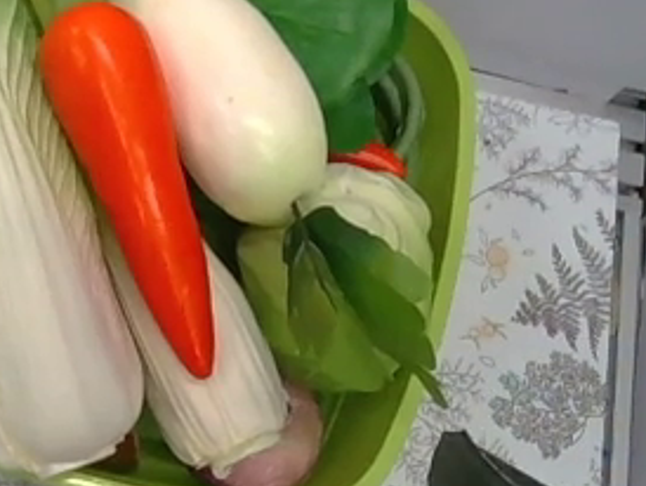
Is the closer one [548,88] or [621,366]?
[621,366]

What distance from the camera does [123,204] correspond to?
1.118ft

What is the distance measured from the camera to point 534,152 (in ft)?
1.87

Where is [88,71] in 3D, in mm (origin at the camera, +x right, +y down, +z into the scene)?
(-85, -62, 334)

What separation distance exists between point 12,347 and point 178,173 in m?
0.09

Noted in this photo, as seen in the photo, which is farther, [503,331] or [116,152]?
[503,331]

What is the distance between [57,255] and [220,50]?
0.325 ft

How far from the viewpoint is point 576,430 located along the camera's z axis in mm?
520

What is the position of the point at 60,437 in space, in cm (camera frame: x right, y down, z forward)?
(-9.3, 6.9, 31.6)

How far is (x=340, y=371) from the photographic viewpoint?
1.251 feet

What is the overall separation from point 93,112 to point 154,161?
28mm

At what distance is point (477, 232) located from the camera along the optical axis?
540 mm

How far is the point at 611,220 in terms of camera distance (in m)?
0.57

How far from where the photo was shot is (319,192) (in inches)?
14.85

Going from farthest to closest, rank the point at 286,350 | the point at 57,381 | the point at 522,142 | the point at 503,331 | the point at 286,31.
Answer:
the point at 522,142 → the point at 503,331 → the point at 286,31 → the point at 286,350 → the point at 57,381

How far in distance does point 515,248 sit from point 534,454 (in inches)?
4.55

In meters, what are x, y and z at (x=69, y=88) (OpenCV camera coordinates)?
(-0.093, -0.057, 0.337)

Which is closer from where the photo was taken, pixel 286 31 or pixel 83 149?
pixel 83 149

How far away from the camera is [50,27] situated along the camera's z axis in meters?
0.34

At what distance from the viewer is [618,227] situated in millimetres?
581

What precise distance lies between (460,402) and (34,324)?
10.46 inches

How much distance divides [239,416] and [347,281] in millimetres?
66

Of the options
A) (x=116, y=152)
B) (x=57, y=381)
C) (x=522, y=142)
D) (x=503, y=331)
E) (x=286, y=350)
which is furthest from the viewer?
(x=522, y=142)
